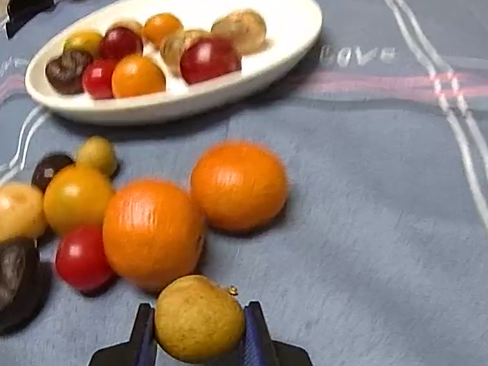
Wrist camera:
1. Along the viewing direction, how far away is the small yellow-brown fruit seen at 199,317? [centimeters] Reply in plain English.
The small yellow-brown fruit seen at 199,317 lies at roughly 10.6 cm from the camera.
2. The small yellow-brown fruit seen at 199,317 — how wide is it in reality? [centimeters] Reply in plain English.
The real width of the small yellow-brown fruit seen at 199,317 is roughly 2.5 cm.
